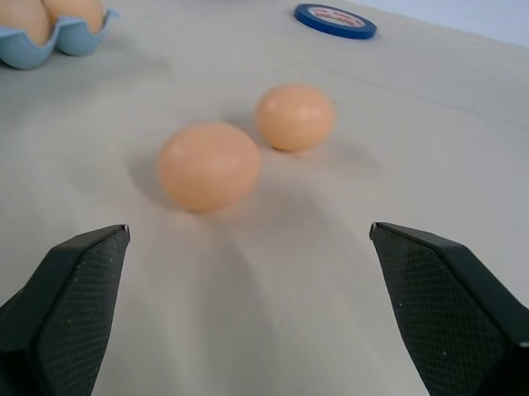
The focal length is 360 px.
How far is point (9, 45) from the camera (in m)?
0.240
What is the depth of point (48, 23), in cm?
25.9
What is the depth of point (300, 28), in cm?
50.6
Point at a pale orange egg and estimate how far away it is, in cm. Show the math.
Pixel: (208, 166)
Opposite edges: (160, 182), (257, 149)
Apparent size = sqrt((257 - 160)^2 + (182 - 149)^2) = 102 px
Real size: about 5.0 cm
Distance = focal length * real size / apparent size = 360 * 5.0 / 102 = 17.6 cm
